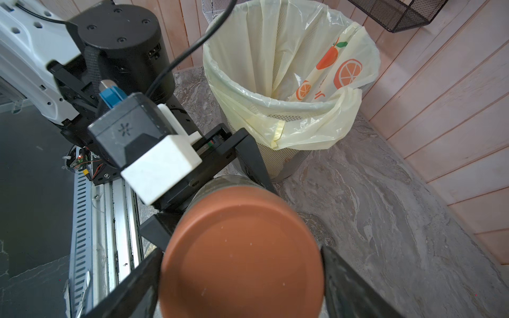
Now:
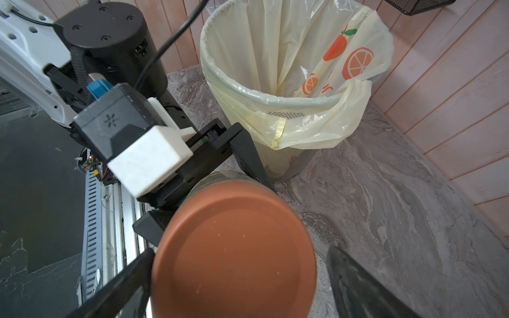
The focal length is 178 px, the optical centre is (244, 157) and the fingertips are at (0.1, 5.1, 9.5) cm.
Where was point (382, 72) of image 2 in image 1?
[371, 82]
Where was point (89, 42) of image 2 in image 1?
[105, 43]
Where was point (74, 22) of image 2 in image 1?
[89, 21]
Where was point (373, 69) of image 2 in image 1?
[363, 79]
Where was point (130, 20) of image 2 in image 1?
[145, 23]
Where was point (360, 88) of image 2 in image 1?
[352, 95]
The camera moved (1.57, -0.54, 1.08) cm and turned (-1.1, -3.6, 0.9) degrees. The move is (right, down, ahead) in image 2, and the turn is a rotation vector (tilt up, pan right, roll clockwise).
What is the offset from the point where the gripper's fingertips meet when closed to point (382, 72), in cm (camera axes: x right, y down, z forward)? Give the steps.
Same point in image 1: (371, 82)
Lens distortion: small
With the camera's turn undone = (371, 82) rotated by (1.1, 3.6, -0.9) degrees = (389, 72)
Disparity in x = 389 − 382 = 7 px, too small to triangulate
Depth by eye ≈ 20.8 cm
Right of the camera ≈ 16.3 cm
Down from the camera ≈ -9.3 cm
Offset = (right, down, depth) − fingertips = (16.3, -9.3, 20.8) − (0.1, 5.1, 9.5) = (16.2, -14.4, 11.3) cm
Between the fingers? no
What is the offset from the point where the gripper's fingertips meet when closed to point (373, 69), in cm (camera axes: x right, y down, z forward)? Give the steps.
Same point in image 1: (363, 79)
Lens distortion: small
With the camera's turn undone = (363, 79) rotated by (1.1, 3.6, -0.9) degrees = (380, 69)
Disparity in x = 380 − 373 = 7 px, too small to triangulate
Depth by eye ≈ 21.4 cm
Right of the camera ≈ 15.7 cm
Down from the camera ≈ -9.9 cm
Offset = (right, down, depth) − fingertips = (15.7, -9.9, 21.4) − (0.1, 5.1, 9.5) = (15.6, -15.0, 11.9) cm
Between the fingers? no
